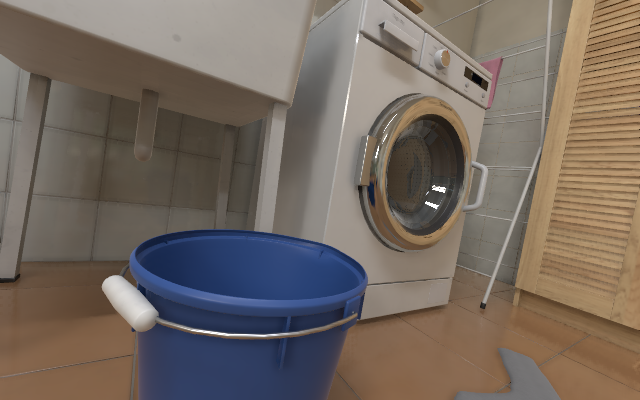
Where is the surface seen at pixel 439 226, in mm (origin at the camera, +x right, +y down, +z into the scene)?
(366, 81, 813)

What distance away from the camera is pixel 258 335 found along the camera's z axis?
0.670 feet

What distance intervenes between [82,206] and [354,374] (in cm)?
93.7

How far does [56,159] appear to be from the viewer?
795 millimetres

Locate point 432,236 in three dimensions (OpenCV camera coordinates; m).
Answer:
(0.334, 0.108, 0.789)

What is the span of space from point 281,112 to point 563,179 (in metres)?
1.128

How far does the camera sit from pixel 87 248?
2.823 feet

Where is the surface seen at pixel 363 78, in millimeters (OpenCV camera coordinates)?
(104, -290, 633)

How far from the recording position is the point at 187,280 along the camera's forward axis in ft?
1.310

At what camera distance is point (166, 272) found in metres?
0.360

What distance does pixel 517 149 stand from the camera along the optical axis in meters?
1.517

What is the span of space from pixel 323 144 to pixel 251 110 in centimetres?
19.5

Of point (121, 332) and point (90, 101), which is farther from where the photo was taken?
point (90, 101)

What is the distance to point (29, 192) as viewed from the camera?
2.190 feet

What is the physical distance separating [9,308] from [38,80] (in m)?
0.529

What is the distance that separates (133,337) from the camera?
53.8 cm

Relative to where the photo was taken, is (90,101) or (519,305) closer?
(90,101)

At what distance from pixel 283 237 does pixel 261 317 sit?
268 millimetres

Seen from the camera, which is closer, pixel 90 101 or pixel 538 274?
pixel 90 101

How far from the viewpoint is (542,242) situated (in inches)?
41.55

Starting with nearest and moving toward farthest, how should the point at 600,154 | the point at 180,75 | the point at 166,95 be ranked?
the point at 180,75 < the point at 166,95 < the point at 600,154

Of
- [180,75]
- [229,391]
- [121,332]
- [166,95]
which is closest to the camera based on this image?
[229,391]

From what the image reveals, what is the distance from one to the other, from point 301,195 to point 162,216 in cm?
56.7
